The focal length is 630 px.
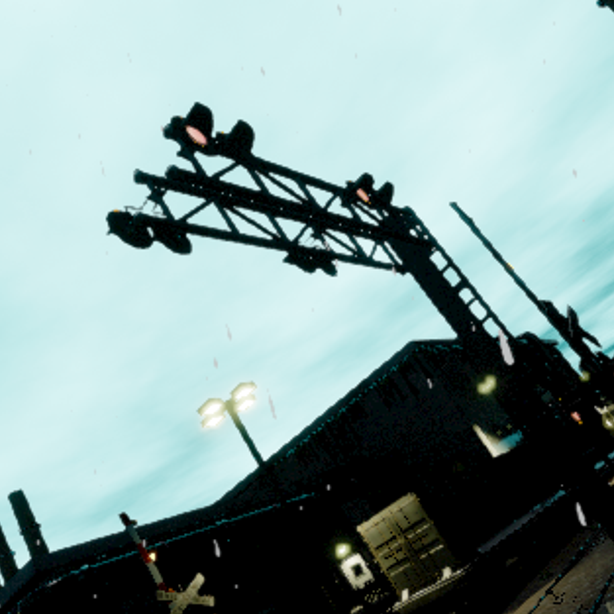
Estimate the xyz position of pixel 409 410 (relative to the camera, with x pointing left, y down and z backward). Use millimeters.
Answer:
(-7813, 8524, -50371)

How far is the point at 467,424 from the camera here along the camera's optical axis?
1860 inches

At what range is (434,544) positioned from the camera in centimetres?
1909

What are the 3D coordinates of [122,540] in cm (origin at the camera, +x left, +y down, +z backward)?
(964, 1218, -3047)

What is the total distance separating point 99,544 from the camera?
29348mm

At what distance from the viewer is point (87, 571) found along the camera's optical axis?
27.1 meters

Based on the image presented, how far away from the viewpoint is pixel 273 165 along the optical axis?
10418 mm

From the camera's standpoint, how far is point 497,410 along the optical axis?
54.5m

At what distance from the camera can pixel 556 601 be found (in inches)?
582

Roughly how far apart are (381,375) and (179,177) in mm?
43946

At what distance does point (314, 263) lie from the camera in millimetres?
12561

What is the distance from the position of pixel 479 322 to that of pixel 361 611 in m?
19.1

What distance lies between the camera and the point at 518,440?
53268 mm

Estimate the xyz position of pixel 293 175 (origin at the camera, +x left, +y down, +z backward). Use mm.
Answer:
(304, -2112, -10881)

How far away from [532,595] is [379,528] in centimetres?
475
